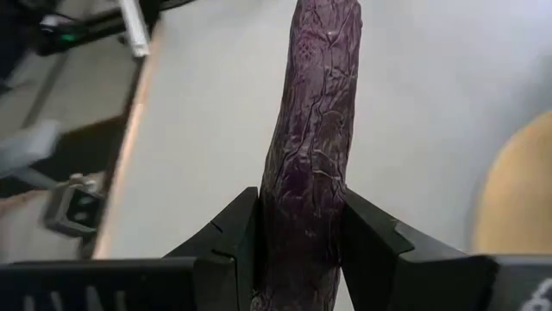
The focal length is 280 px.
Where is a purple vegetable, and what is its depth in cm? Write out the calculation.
Position in the image: (311, 137)
Edges: (268, 152), (347, 159)
Span in the image = √((347 − 268)² + (159 − 152)²) = 79 px
Physical span ≈ 2.4 cm
Distance = focal length × physical span / span in the image = 280 × 2.4 / 79 = 8.5 cm
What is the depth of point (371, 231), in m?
0.07
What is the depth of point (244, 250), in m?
0.07
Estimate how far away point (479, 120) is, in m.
0.27
